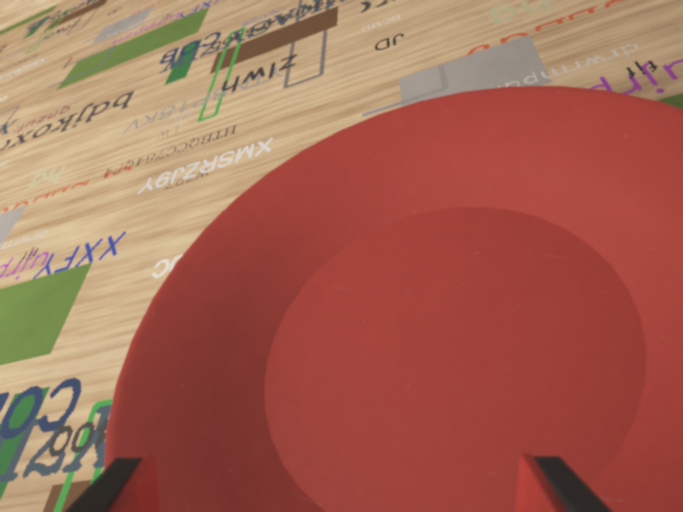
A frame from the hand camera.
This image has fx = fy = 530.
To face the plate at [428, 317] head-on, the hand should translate 3 centimetres right and 1 centimetre up.
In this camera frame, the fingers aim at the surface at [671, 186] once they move up.
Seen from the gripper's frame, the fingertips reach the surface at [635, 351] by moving 8 centimetres right, 1 centimetre up and 5 centimetres forward.
